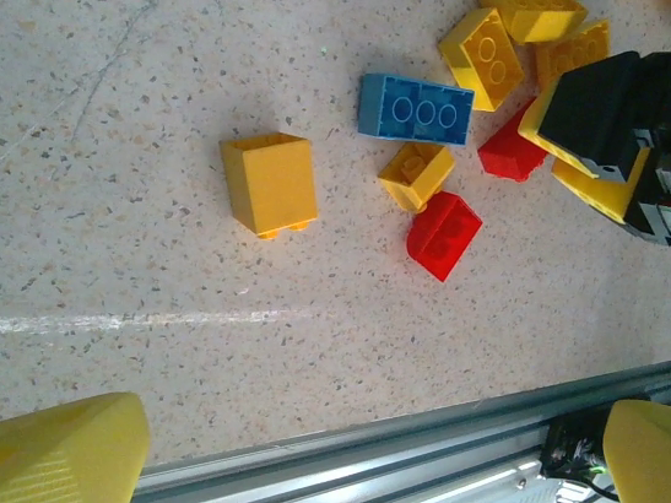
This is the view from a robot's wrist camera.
To line the hand up with the yellow brick at pixel (270, 184), how far left or right, and how far up or down?
Left: 5 centimeters and up: 0 centimeters.

Estimate how much forward motion is left before the fingertips draw even with the metal rail.
18 centimeters.

Moving forward 20 centimeters along where it's aimed, does the hand stay short of the yellow brick at pixel (270, 184)?
No.

In the tool frame, what's the up-or-down component of the offset to the blue brick at pixel (415, 108) from the tool axis?
Up: 2 centimeters.

Which vertical adjustment, up or down in the camera picture, aims the jaws straight at the metal rail?
Down.

Please estimate how far the red brick at pixel (442, 234) lies ahead of the gripper tips along its pointing axis.
20 centimeters.

Tell me which way, left or right, the TCP should go for the blue brick at pixel (415, 108).
Right.

